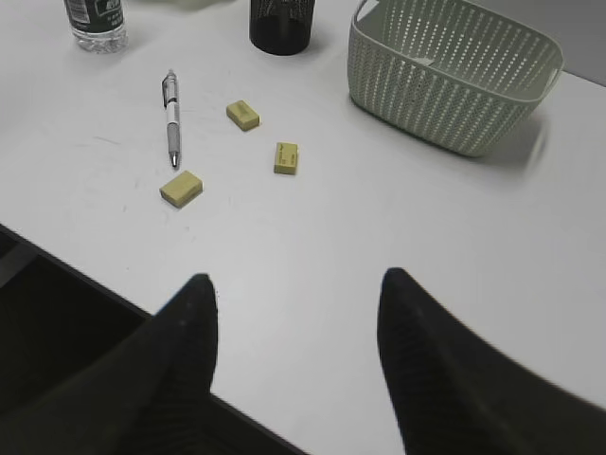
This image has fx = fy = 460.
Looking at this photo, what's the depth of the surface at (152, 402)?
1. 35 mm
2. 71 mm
2
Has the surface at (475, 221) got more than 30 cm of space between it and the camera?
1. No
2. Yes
2
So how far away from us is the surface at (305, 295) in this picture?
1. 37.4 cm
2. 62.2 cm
1
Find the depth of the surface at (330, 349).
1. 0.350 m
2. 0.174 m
1
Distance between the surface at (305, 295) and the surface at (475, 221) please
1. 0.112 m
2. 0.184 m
2
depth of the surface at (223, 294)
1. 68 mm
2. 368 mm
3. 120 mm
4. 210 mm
2
